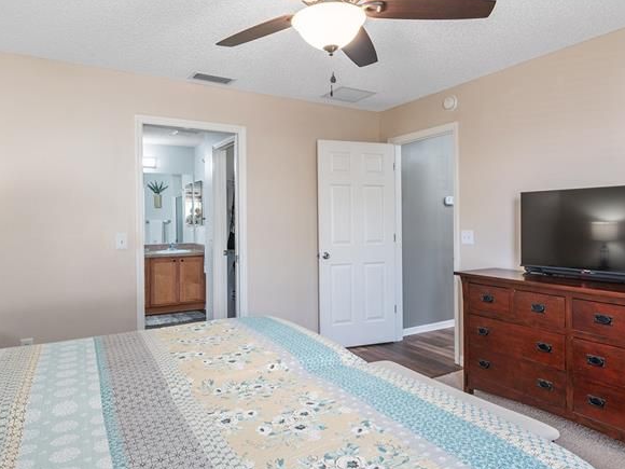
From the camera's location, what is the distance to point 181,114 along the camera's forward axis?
155 inches

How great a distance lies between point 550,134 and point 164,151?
546 cm

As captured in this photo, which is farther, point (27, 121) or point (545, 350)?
point (27, 121)

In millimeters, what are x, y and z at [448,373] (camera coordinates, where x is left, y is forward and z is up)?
(-1154, 3843, -1164)

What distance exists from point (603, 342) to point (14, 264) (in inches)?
154

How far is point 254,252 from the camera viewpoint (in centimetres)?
431

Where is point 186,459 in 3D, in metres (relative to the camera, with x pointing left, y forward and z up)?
(0.31, 1.17, -0.56)

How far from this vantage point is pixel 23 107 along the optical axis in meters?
3.38

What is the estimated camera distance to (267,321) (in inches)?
101

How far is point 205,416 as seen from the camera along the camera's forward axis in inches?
56.3

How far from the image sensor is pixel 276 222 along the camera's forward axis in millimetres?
4408

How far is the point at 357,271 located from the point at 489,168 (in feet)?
5.46

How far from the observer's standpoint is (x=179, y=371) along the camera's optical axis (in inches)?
71.8

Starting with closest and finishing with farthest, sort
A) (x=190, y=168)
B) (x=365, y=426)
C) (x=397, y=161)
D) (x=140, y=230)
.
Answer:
(x=365, y=426) → (x=140, y=230) → (x=397, y=161) → (x=190, y=168)

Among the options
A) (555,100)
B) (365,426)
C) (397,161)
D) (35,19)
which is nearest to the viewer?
(365,426)

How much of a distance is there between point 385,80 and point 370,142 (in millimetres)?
1122

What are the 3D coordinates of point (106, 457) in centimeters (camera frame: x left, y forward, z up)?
(52, 118, -56)

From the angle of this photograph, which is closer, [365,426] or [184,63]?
[365,426]

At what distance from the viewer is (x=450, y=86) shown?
4057 mm

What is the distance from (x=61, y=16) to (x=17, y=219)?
1.52 m

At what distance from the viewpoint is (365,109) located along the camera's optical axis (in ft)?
16.1

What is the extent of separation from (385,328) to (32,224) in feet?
10.9

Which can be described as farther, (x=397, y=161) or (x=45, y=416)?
(x=397, y=161)
